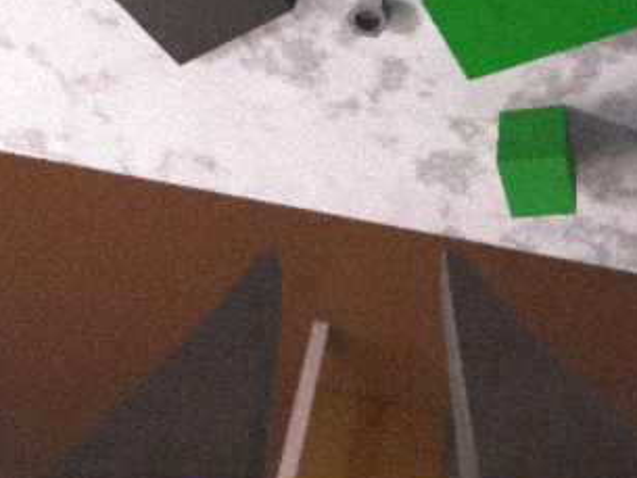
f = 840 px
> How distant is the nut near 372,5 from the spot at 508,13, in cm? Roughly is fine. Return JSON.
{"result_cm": 9}
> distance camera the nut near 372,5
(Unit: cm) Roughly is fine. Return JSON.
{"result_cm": 39}
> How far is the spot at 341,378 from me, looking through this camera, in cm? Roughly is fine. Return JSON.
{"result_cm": 201}
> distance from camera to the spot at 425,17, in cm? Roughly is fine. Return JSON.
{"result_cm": 41}
